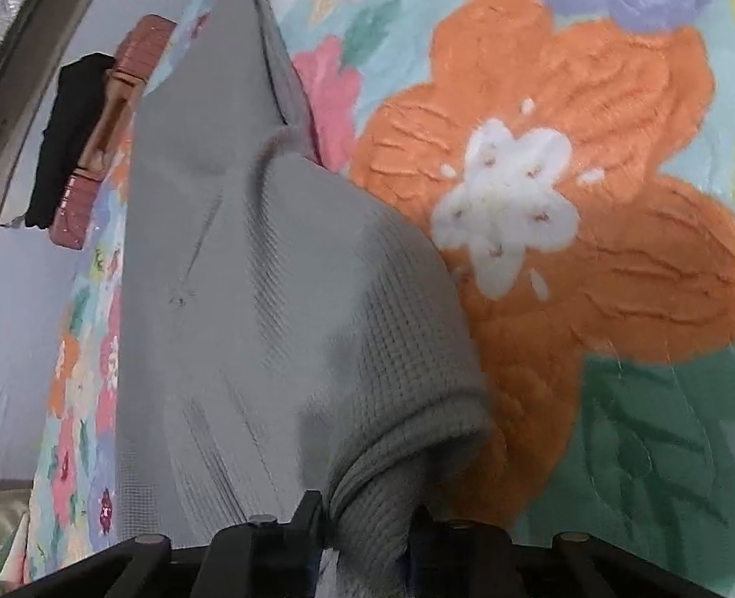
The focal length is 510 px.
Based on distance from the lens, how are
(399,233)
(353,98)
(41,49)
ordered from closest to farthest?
(399,233) < (353,98) < (41,49)

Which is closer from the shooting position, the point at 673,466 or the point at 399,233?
the point at 673,466

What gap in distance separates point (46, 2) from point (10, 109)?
0.784ft

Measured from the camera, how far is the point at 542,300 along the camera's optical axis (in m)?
0.13

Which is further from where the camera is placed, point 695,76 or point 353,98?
point 353,98

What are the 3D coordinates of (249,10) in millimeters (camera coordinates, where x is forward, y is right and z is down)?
(395, -98, -256)

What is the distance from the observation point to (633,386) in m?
0.11

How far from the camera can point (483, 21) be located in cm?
17.8

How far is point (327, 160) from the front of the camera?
232mm

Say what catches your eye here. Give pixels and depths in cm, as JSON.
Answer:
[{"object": "quilt", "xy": [602, 253], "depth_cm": 12.3}]

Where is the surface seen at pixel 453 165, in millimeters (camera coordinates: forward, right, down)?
(171, 29, -46)

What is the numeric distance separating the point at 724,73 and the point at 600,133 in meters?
0.04

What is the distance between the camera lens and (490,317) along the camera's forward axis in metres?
0.14

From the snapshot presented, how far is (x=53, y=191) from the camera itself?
0.74 metres

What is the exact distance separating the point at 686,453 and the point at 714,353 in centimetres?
2.3

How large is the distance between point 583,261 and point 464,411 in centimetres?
5.2

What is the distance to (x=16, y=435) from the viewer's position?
3.288 ft

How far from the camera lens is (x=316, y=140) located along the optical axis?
0.814ft
